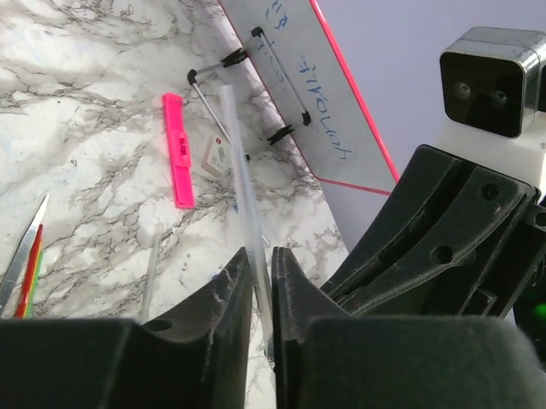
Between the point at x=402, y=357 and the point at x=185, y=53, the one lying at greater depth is the point at x=185, y=53.
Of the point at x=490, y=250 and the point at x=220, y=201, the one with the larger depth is the point at x=220, y=201.
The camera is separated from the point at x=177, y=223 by four hundred sixty-seven millimetres.
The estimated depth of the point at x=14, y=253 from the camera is three hundred twenty-seven millimetres.
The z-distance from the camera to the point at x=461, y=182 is one hundred sixty-seven millimetres.
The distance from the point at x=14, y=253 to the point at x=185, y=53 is three hundred seventy-eight millimetres.
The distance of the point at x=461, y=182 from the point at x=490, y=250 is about thirty-three millimetres.
